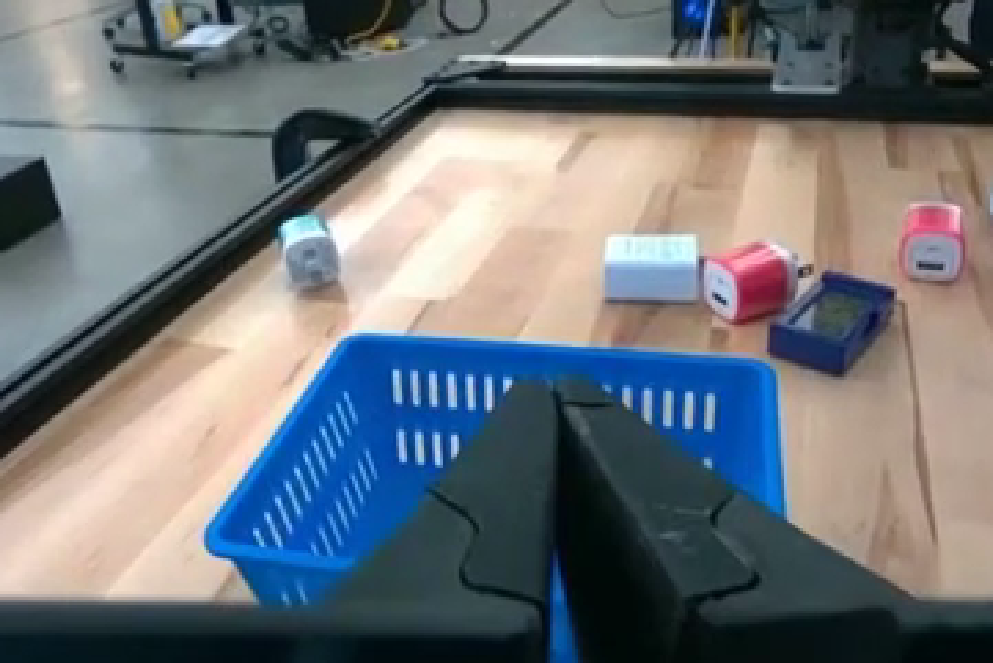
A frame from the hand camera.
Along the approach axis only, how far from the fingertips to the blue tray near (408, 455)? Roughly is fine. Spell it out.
One hundred ninety-six millimetres
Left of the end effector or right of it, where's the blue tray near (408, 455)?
Left
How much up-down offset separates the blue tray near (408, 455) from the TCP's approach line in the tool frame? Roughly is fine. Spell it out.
One hundred thirty-one millimetres down
